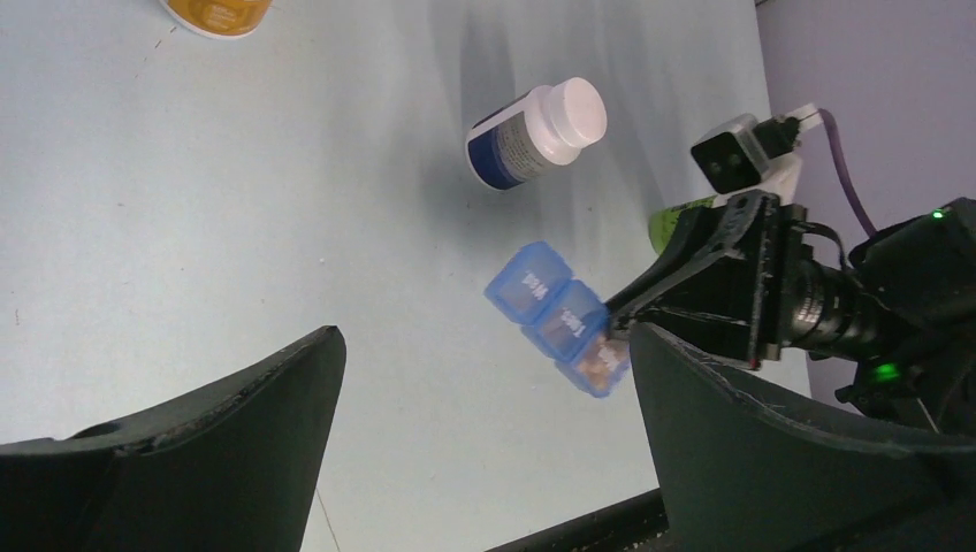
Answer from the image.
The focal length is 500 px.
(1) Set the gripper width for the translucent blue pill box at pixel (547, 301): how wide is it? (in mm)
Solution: about 42 millimeters
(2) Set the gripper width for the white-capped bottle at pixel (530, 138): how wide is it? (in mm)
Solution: about 47 millimeters
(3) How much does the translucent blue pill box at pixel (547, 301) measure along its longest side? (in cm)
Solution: about 8.4 centimeters
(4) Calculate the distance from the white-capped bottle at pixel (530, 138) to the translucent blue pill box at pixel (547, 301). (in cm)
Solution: about 10.2 centimeters
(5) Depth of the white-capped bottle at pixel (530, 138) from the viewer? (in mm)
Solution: about 292 millimeters
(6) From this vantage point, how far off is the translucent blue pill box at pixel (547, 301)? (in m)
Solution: about 0.254 meters
